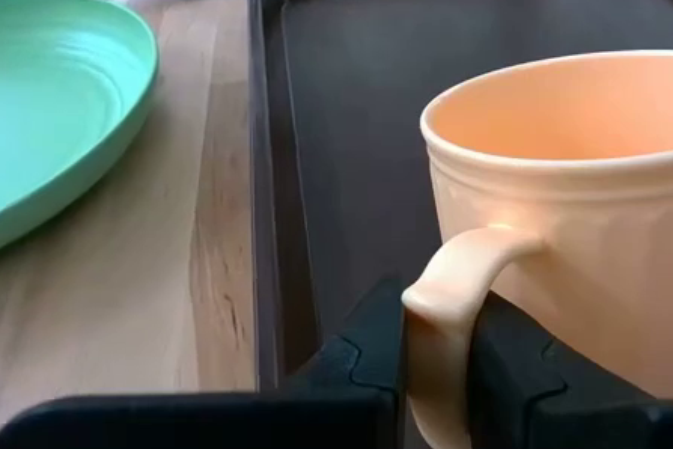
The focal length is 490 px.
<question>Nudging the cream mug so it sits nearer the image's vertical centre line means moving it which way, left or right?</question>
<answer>Left.</answer>
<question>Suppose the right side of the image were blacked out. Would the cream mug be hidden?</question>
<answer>Yes.</answer>
